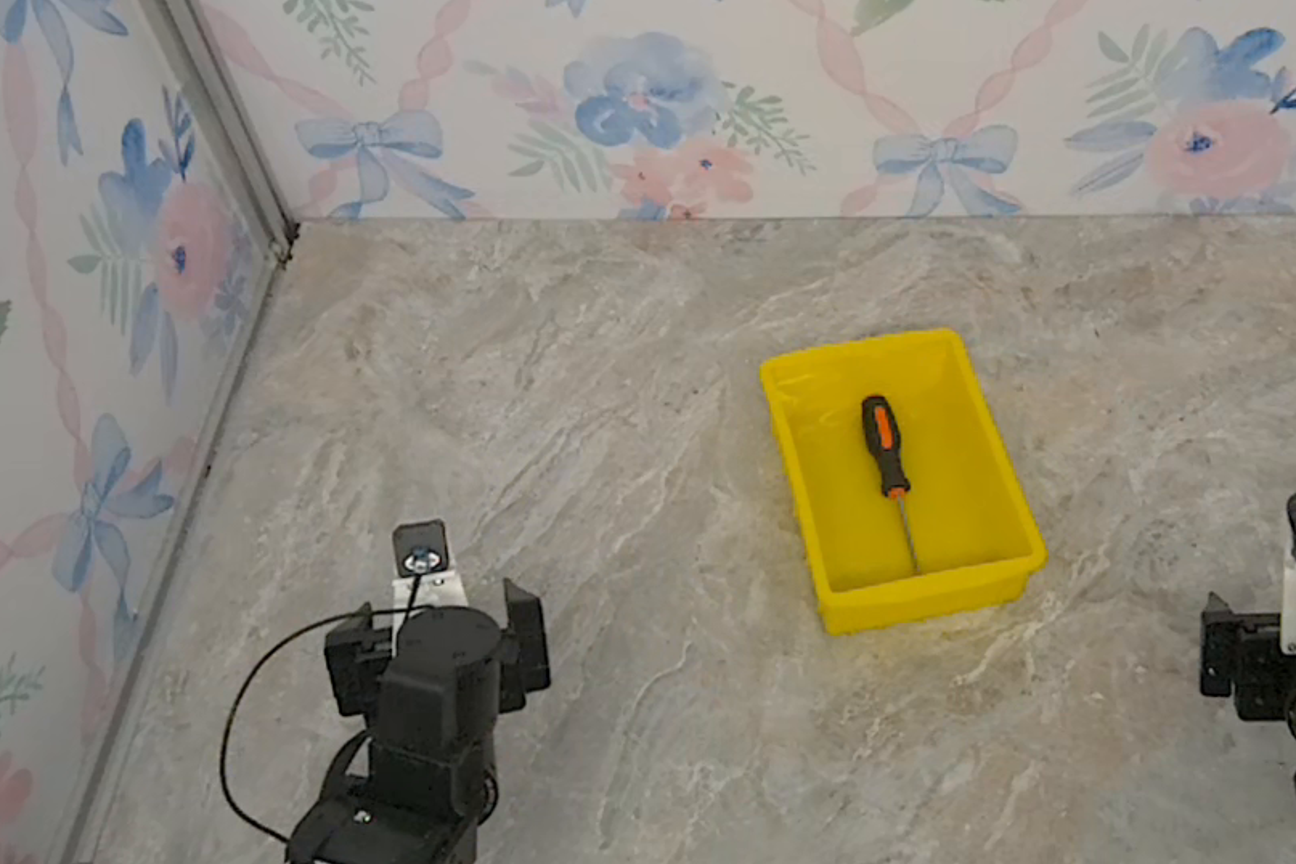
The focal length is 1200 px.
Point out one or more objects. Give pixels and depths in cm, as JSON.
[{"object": "black orange handled screwdriver", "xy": [880, 424], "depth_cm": 103.8}, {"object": "yellow plastic bin", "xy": [977, 538], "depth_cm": 99.9}]
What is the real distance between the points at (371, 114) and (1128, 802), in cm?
90.2
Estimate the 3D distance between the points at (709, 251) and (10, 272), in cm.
59.3
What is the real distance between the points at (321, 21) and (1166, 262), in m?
0.833
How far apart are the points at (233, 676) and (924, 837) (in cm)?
53.9
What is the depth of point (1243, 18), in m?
1.080
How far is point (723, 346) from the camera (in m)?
1.128
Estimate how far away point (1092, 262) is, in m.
1.200
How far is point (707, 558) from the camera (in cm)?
99.0
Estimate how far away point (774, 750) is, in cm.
89.2
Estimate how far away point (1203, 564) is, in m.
0.986
